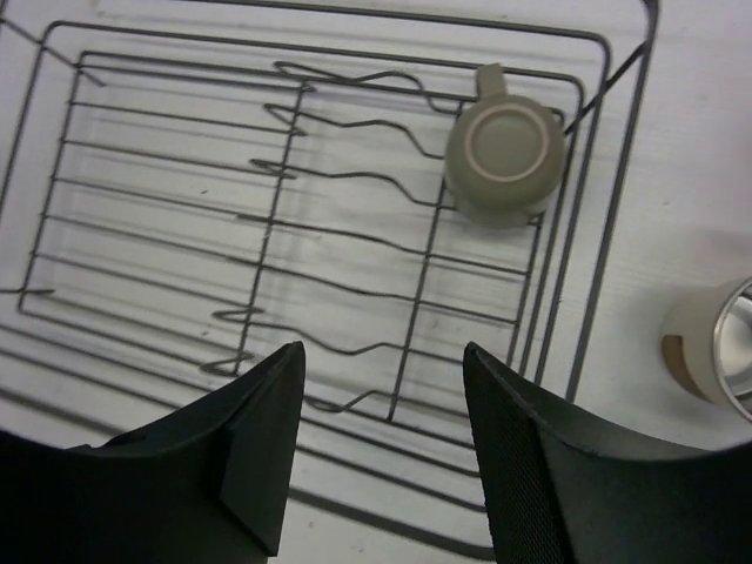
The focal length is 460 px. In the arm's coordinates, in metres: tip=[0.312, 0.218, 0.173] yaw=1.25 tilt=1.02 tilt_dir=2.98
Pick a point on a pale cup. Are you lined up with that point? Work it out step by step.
Pale cup: at (705, 347)
Where the gripper would land if lowered straight down: (440, 345)
Error right in the picture ≈ 0.126 m
Error up in the picture ≈ 0.000 m
Picture right, in the arm's axes = (cos(yaw), sin(yaw)) = (cos(1.25), sin(1.25)) = (0.315, 0.949)
Picture up, in the arm's axes = (-sin(yaw), cos(yaw)) = (-0.949, 0.315)
Move = error right · picture right + error up · picture up = 0.126 · (0.315, 0.949) + 0.000 · (-0.949, 0.315) = (0.040, 0.120) m
Goal = tip + move = (0.312, 0.218) + (0.040, 0.120) = (0.352, 0.338) m
Length of the move = √(0.040² + 0.120²) = 0.126 m
Lined up (within 0.02 m)? 0.126 ≥ 0.02, so no
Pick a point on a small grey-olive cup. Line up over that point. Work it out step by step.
Small grey-olive cup: at (508, 147)
Where the gripper would land if lowered straight down: (440, 345)
Error right in the picture ≈ 0.043 m
Error up in the picture ≈ 0.095 m
Picture right, in the arm's axes = (cos(yaw), sin(yaw)) = (cos(1.25), sin(1.25)) = (0.315, 0.949)
Picture up, in the arm's axes = (-sin(yaw), cos(yaw)) = (-0.949, 0.315)
Move = error right · picture right + error up · picture up = 0.043 · (0.315, 0.949) + 0.095 · (-0.949, 0.315) = (-0.077, 0.071) m
Goal = tip + move = (0.312, 0.218) + (-0.077, 0.071) = (0.235, 0.289) m
Length of the move = √((-0.077)² + 0.071²) = 0.105 m
Lined up to begin with (within 0.02 m)? 0.105 ≥ 0.02, so no
